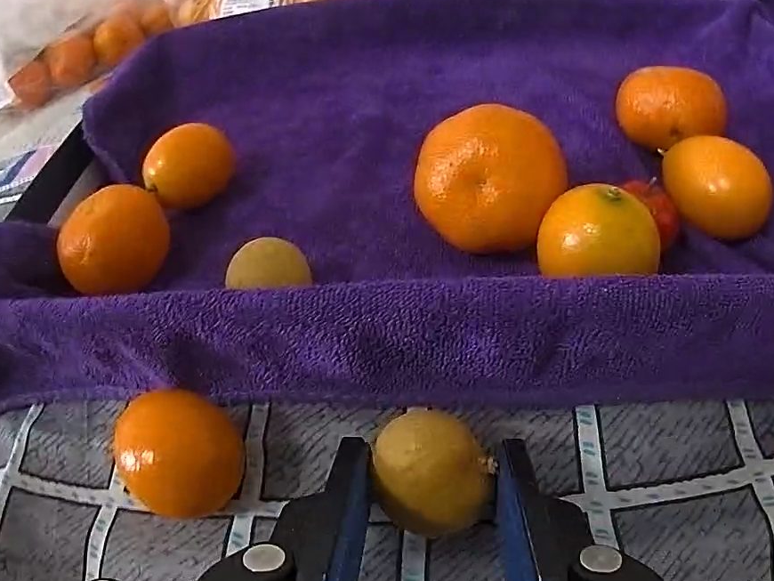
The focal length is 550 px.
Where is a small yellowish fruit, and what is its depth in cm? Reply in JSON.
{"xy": [267, 263], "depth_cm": 14.2}
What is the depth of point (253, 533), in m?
0.118
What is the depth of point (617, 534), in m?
0.111
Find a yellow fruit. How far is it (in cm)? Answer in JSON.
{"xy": [431, 482], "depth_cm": 10.4}
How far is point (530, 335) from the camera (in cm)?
11.7
